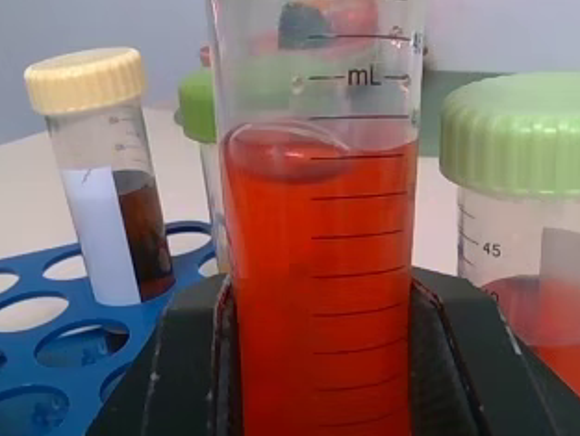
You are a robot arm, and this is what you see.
Depth check: is pixel [188, 422] in front of pixel [119, 199] from the camera's point of view? (Y/N)
Y

Depth check: is pixel [414, 84] in front of pixel [456, 62] from the camera's point of view? (Y/N)
Y

Depth check: is pixel [193, 82] in front of pixel [460, 338] from the camera's point of view? (Y/N)
N

What's the z-distance of pixel [291, 279] from the camera?
3.5 in

I want to know how far pixel [193, 82] is from pixel [291, 279].
3.0 in

